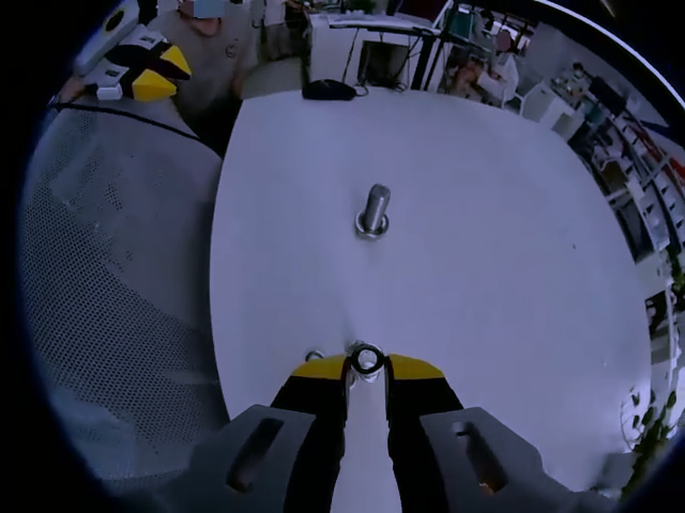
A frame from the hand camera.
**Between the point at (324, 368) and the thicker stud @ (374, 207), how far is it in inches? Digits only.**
6.0

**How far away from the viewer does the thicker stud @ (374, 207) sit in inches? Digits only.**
8.1

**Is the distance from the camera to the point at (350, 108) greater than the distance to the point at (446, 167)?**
Yes

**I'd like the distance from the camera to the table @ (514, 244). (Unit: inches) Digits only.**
11.1

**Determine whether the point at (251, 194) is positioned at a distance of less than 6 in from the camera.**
No

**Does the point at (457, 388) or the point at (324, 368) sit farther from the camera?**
point at (457, 388)

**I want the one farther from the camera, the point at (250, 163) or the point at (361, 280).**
point at (250, 163)

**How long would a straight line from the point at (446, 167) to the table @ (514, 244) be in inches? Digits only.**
6.5

